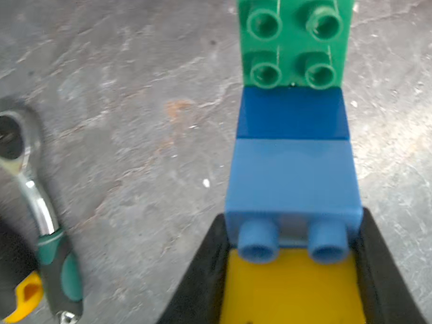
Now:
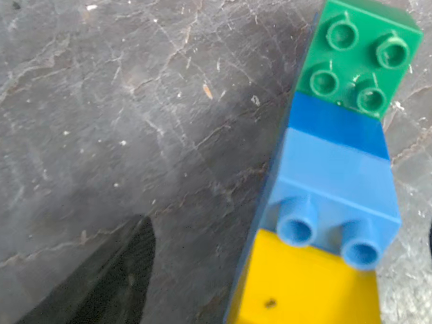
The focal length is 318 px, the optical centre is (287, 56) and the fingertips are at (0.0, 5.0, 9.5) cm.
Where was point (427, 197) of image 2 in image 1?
out of view
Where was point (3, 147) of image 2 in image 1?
[227, 125]
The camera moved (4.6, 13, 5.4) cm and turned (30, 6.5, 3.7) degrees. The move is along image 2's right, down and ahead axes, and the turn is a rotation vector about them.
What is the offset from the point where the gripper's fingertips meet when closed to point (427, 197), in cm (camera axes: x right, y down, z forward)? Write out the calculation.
In image 1: out of view, so can't triangulate
Estimated depth ≈ 13.8 cm
Right of the camera ≈ 6.1 cm
Down from the camera ≈ 5.7 cm
From the fingertips = (right, down, depth) − fingertips = (6.1, 5.7, 13.8) − (0.0, 5.0, 9.5) = (6.1, 0.7, 4.3) cm
Would closing now pinch that exact spot? no
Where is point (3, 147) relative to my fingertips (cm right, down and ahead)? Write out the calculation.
In image 1: (227, 125)
Lens distortion: small
Without the rotation = (227, 125) rotated by (-30, -6.5, -3.7) degrees = (174, 359)
Shift in y = 359 − 147 = 212 px
Pixels from centre = 359 − 56 = 303 px
Depth = (focal length × move down − pixels from centre × move ahead) / shift = (318 × 13 − 303 × 5.4) / 212 = (4134 − 1636.2) / 212 = 2497.8 / 212 = 11.8 cm
Right of the camera ≈ -10.6 cm
Down from the camera ≈ 3.1 cm
From the fingertips = (right, down, depth) − fingertips = (-10.6, 3.1, 11.8) − (0.0, 5.0, 9.5) = (-10.6, -1.9, 2.3) cm
Would closing now pinch that exact spot? no
